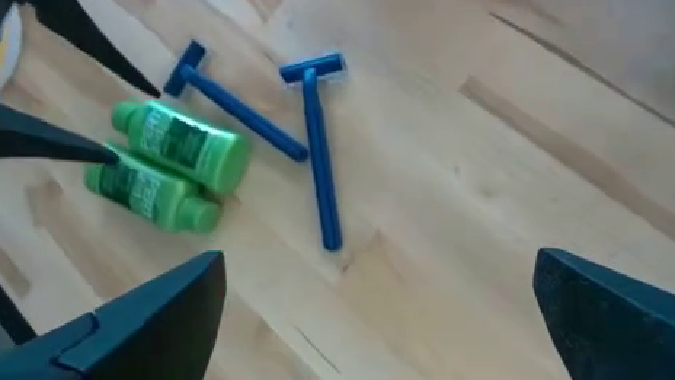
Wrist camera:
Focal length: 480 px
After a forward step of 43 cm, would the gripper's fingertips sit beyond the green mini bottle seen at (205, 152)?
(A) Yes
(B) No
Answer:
A
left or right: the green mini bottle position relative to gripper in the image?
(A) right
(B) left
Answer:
B
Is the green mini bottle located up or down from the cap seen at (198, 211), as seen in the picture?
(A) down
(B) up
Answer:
B
